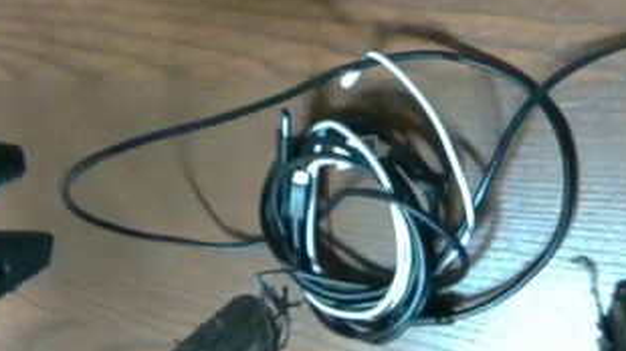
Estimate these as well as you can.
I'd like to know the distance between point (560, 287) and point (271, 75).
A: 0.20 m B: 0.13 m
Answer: A
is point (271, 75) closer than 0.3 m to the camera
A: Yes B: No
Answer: B
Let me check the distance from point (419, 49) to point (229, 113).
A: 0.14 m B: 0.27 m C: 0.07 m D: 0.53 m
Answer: A
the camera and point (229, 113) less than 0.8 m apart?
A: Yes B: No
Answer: A
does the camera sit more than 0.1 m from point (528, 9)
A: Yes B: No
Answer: A
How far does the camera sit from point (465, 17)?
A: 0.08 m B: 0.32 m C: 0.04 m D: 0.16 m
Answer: B
